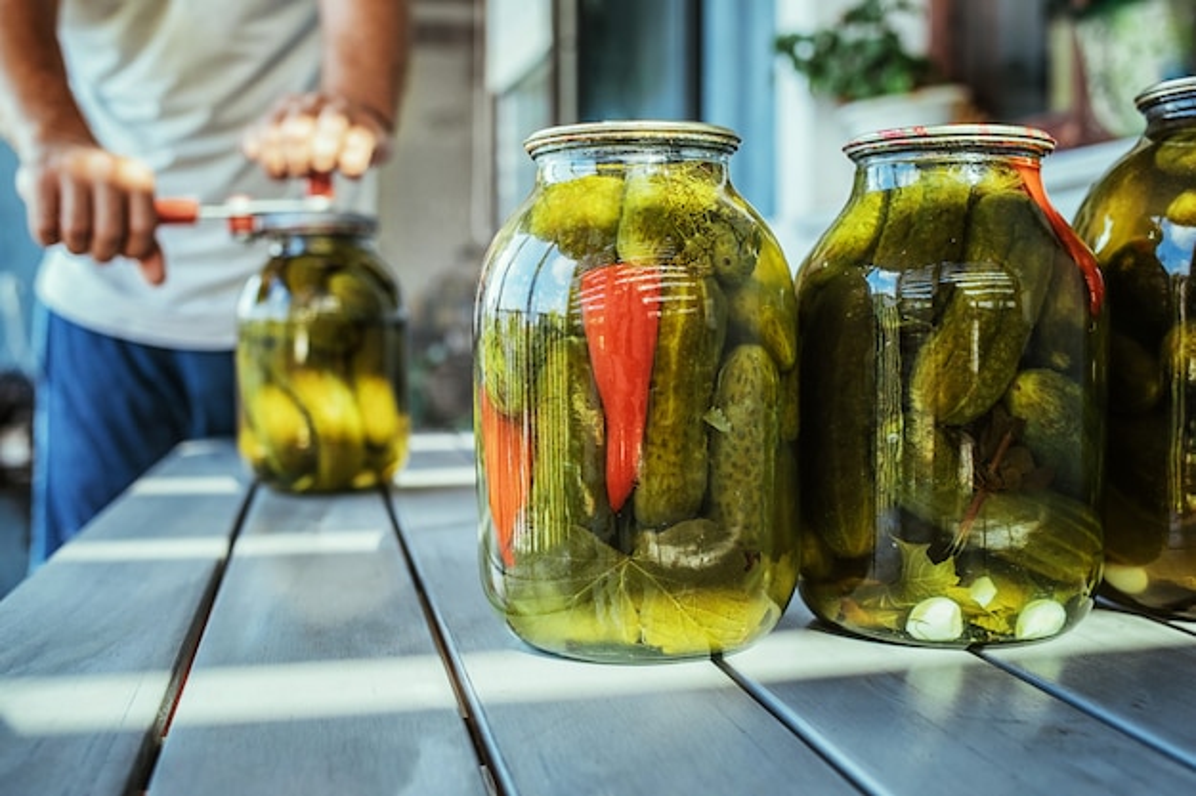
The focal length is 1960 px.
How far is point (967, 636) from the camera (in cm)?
87.1
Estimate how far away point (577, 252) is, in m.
0.838
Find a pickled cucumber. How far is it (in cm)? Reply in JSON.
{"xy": [837, 409], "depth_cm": 87.7}
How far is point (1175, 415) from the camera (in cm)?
91.2
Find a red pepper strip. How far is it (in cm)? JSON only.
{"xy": [621, 361], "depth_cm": 82.5}
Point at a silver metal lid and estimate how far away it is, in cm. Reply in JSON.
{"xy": [633, 136], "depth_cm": 85.0}
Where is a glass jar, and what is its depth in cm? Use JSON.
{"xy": [635, 401], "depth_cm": 82.7}
